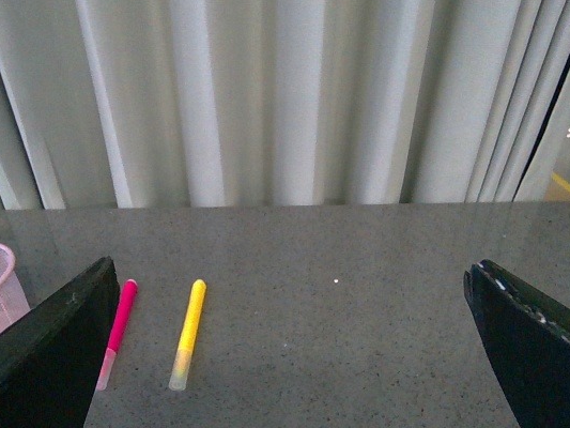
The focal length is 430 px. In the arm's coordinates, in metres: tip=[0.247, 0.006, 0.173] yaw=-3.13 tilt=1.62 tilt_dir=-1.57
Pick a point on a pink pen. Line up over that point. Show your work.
Pink pen: pixel (129, 289)
Where the gripper would land: below the picture
Offset right in the picture: about -0.157 m
Offset up in the picture: about 0.303 m
Picture right, in the arm's axes = (cos(yaw), sin(yaw)) = (cos(-3.13), sin(-3.13)) = (-1.000, -0.012)
Picture up, in the arm's axes = (-sin(yaw), cos(yaw)) = (0.012, -1.000)
Move = offset right * picture right + offset up * picture up = -0.157 * (-1.000, -0.012) + 0.303 * (0.012, -1.000) = (0.161, -0.301) m
New position = tip + move = (0.247, 0.006) + (0.161, -0.301) = (0.408, -0.295) m
Length of the move = sqrt(0.161^2 + (-0.301)^2) = 0.341 m
Lined up already (within 0.02 m)? 0.341 >= 0.02, so no
